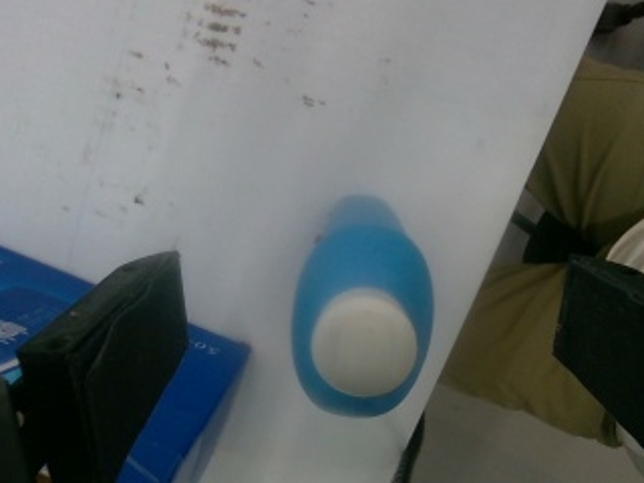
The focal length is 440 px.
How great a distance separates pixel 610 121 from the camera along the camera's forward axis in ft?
1.327

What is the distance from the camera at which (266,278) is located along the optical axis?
0.327 metres

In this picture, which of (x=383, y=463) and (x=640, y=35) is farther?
(x=640, y=35)

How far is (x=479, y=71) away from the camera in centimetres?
29.6

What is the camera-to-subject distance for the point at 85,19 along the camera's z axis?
1.010 ft

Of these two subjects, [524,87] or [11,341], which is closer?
[11,341]

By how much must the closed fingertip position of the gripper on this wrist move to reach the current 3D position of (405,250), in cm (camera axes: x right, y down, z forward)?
(1.9, -0.4, 4.5)

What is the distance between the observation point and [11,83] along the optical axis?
12.55 inches

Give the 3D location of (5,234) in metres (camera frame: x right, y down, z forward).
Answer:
(-0.245, -0.005, 0.337)

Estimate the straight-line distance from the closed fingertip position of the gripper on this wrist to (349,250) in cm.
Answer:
4.4

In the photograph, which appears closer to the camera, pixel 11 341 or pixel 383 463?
pixel 11 341

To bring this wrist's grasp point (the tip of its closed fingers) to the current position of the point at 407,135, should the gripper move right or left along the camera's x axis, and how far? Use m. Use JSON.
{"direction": "right", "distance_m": 0.049}

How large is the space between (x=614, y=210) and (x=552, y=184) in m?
0.064

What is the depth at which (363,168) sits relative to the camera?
0.311 m

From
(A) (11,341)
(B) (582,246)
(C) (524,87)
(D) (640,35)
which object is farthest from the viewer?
(D) (640,35)

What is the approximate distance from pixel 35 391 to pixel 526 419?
117.3 centimetres

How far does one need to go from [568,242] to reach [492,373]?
19.0 cm

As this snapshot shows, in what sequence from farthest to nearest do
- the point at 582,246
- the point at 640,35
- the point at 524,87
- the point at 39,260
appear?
the point at 640,35 → the point at 582,246 → the point at 39,260 → the point at 524,87

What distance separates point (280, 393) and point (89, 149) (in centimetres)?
23.3

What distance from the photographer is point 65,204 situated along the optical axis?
0.330 meters

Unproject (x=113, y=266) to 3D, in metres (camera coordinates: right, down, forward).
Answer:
(-0.159, 0.019, 0.335)

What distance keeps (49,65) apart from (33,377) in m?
0.331

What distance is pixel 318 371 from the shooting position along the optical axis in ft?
0.452

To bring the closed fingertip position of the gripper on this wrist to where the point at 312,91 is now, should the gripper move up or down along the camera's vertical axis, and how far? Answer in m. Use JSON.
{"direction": "up", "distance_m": 0.112}

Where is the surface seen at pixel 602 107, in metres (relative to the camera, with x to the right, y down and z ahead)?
(0.264, -0.126, 0.405)

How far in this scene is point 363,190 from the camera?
1.026 feet

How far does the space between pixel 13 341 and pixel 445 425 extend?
100.9 cm
